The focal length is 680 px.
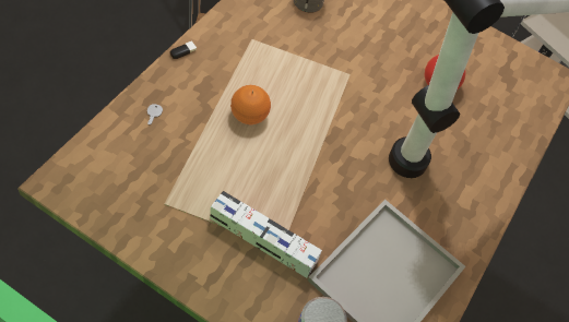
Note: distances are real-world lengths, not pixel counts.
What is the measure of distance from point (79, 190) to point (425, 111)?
594 mm

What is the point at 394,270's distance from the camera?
1.15 meters

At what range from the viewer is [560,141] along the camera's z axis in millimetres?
2549

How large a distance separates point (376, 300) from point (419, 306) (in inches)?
2.89

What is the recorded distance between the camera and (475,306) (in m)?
2.16

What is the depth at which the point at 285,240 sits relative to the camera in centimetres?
110.9

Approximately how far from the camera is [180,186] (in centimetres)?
118.7

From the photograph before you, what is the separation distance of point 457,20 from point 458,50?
5.8cm

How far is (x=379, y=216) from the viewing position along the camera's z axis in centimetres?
120.3

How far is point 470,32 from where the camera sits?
2.928ft

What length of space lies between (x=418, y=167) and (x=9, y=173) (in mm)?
1487

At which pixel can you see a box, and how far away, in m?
(264, 234), 1.110 m

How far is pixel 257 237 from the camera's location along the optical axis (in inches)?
43.86

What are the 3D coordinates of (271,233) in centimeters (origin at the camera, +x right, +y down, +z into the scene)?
(-2.1, 11.7, 111.2)

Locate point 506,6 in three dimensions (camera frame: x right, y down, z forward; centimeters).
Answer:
(29.9, -20.9, 90.2)

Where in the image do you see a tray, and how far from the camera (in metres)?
[387,276], 1.145 metres
